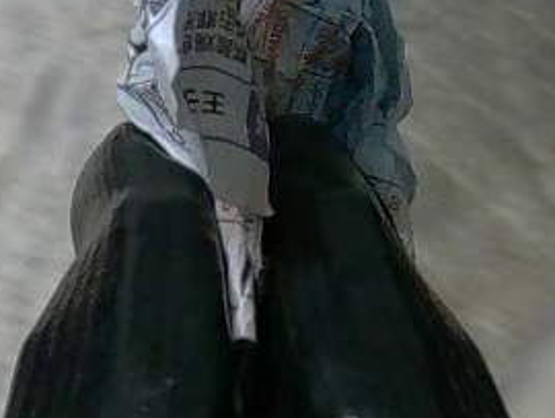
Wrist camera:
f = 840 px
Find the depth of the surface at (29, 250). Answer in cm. 52.2 cm
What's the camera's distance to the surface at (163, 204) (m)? 0.067 m
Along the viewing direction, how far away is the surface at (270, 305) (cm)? 6.6 cm
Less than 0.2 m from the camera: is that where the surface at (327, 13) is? Yes
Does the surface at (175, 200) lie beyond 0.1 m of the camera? No
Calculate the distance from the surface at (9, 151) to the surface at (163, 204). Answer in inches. 21.3 in
